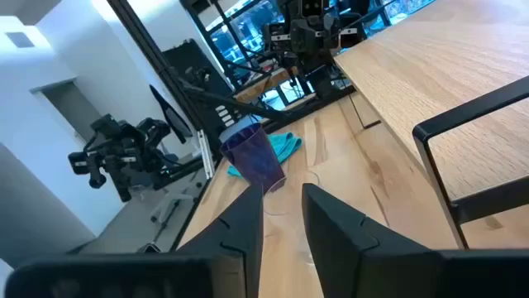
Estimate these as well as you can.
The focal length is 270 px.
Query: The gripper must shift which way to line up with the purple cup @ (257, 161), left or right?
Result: Left
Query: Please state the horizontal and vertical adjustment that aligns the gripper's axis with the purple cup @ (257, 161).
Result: Left 0.022 meters; down 0.129 meters
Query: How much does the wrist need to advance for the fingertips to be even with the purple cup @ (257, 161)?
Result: 0.332 meters
